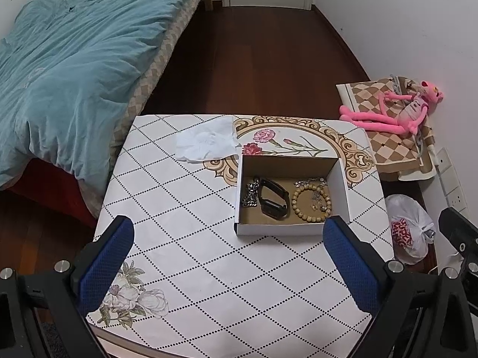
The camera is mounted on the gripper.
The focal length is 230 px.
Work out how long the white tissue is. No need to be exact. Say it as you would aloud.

Twelve centimetres

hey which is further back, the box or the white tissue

The white tissue

